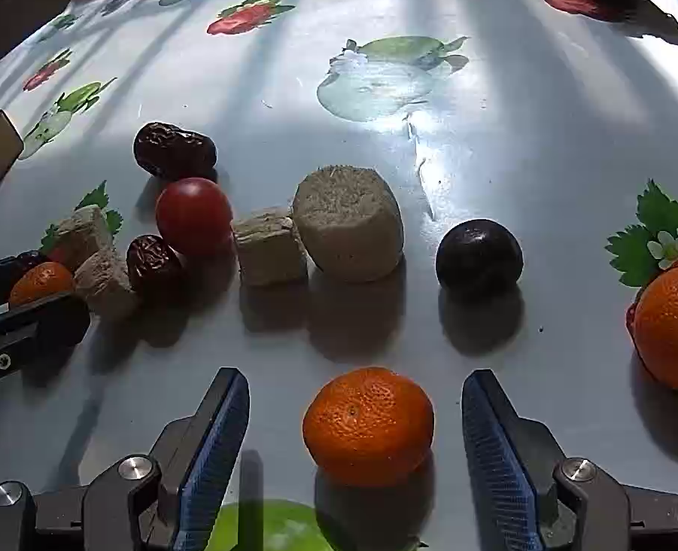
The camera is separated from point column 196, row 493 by 7.4 cm.
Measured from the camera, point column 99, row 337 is 16.6 cm away.
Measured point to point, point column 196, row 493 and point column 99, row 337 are 11.6 cm apart.
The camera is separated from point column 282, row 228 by 14.7 cm.
